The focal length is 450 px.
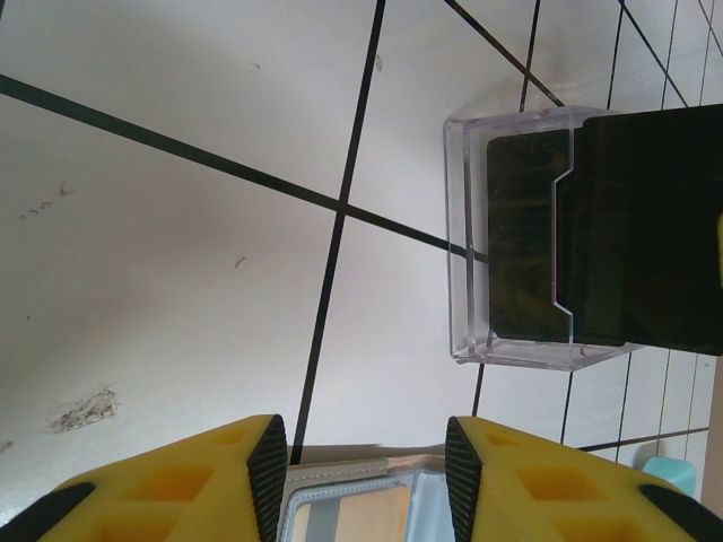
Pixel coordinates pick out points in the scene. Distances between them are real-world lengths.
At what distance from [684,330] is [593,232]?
0.05 metres

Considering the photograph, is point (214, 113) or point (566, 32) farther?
point (566, 32)

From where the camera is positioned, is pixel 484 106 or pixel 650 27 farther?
pixel 650 27

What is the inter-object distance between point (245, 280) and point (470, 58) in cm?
14.3

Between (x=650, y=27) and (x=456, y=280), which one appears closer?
(x=456, y=280)

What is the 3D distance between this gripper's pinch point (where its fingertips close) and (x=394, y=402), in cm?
8.7

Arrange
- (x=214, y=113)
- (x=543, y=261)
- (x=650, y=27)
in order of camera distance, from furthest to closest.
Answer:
(x=650, y=27)
(x=543, y=261)
(x=214, y=113)

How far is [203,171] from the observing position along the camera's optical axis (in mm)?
124

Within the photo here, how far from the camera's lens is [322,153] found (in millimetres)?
149

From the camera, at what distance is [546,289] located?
0.610 ft

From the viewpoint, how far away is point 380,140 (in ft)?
0.54

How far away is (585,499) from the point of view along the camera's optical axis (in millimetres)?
64

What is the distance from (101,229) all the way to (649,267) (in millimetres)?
179

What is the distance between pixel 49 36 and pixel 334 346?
0.378 ft

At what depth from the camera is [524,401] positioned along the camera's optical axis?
0.24m

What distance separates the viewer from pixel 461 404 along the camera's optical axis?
0.21 metres

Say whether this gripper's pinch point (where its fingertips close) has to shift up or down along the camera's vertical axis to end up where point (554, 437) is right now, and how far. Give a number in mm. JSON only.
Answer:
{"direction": "down", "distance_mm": 65}

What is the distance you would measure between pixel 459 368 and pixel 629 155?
111 millimetres

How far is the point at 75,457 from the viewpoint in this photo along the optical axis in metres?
0.11

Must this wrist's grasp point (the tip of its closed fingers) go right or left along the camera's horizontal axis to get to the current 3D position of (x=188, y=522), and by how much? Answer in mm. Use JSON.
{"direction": "left", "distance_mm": 23}

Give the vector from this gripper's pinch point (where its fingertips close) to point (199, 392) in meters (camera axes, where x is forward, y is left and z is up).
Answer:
(0.033, 0.047, 0.000)

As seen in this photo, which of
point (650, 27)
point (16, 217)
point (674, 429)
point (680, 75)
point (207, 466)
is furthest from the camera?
point (674, 429)

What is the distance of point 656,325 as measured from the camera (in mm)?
163

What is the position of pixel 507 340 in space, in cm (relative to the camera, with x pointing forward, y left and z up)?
(20.9, -6.9, -3.1)

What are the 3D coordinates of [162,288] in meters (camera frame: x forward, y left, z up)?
(0.118, 0.052, -0.004)

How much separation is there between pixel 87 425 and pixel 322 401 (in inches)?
2.81

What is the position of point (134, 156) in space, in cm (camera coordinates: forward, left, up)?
(11.2, 5.7, 3.0)
